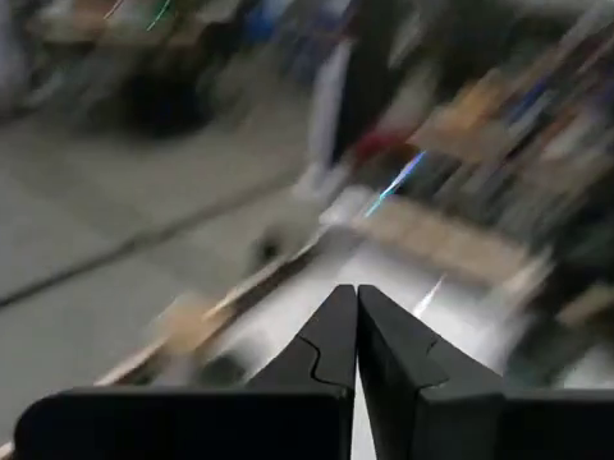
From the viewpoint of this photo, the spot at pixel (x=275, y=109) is 3.9 m away.
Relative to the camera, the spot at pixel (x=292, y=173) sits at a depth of 2.9 m.
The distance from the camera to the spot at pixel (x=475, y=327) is 0.6 m.
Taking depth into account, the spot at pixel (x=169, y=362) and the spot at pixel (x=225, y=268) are 1.5 m apart.
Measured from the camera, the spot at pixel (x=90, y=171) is 2.6 m away.
